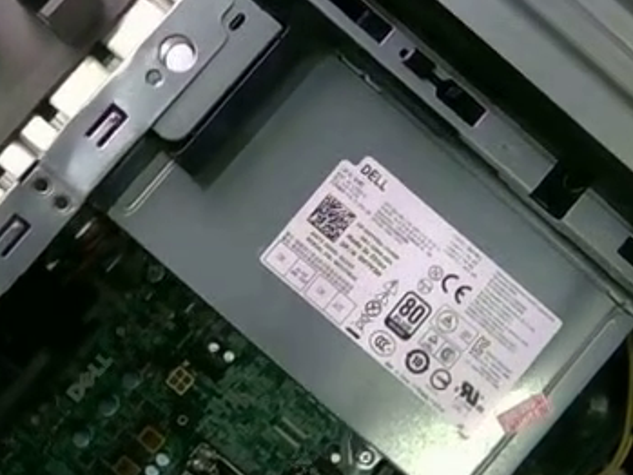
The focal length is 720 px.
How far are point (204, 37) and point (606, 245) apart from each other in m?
0.122

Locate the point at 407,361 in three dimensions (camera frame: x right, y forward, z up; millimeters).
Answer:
(25, 206, -35)

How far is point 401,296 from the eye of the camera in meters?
0.206

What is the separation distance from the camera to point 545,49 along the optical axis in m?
0.382

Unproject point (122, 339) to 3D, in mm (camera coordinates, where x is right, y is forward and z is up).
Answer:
(-92, 332, -48)

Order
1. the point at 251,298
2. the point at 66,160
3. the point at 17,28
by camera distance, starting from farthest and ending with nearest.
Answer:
the point at 17,28
the point at 251,298
the point at 66,160

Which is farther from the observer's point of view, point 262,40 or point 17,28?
point 17,28

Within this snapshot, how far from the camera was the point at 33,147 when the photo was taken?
34.5 cm

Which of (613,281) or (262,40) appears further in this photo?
(613,281)

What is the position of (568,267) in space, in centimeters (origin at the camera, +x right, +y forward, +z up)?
(7.0, 21.2, -0.8)

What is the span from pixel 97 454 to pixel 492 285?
212 mm

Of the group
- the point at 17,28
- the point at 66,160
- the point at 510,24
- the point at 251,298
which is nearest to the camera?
the point at 66,160

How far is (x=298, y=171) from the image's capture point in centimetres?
20.3

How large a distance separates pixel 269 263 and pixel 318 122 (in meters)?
0.042

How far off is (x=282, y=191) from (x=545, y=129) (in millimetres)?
72

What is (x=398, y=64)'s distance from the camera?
0.197m

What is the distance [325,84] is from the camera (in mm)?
204

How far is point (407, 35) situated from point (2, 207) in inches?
4.59

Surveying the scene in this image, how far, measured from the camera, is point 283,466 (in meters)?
0.344

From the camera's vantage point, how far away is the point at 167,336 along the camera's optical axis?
335 millimetres

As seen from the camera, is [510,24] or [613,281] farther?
[510,24]

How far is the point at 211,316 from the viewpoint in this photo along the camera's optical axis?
338 mm

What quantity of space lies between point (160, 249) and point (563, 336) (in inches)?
4.56
